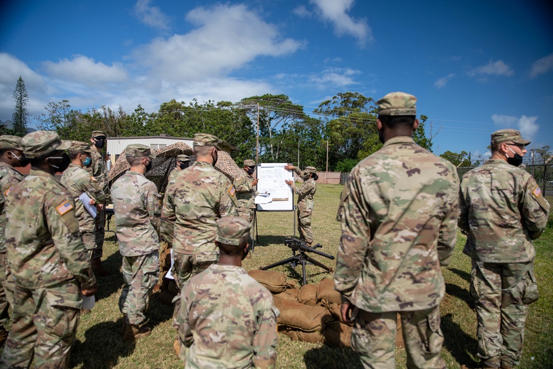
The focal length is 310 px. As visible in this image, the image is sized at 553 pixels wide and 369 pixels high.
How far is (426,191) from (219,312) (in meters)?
1.60

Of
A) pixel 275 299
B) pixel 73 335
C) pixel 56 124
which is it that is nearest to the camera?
pixel 73 335

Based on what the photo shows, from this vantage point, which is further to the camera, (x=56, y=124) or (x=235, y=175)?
(x=56, y=124)

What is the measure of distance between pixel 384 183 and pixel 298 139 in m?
45.0

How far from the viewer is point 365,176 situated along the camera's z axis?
2186 mm

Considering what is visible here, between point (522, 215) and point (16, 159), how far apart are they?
5.86m

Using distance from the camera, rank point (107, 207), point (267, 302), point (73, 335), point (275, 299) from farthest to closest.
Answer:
point (107, 207)
point (275, 299)
point (73, 335)
point (267, 302)

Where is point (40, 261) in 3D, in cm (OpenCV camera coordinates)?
(-195, 63, 254)

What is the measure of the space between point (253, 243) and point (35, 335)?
5.57 metres

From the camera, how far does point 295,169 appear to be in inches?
335

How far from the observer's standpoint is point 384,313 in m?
2.16

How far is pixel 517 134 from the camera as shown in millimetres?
3459

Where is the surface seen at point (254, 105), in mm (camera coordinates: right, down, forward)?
(-3158, -11071, 43469)

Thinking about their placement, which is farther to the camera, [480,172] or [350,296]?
[480,172]

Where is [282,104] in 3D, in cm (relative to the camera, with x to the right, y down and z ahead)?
(97, -1226, 4712)

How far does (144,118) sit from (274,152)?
18.1m

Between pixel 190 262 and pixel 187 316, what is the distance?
5.10 ft

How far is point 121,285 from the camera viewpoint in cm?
580

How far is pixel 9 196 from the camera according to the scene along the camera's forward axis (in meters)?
2.65

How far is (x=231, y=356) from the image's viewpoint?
1.99 meters

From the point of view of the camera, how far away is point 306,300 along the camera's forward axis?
4.45 metres

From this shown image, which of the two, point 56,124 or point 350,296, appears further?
point 56,124

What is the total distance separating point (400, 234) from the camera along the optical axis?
2100 mm
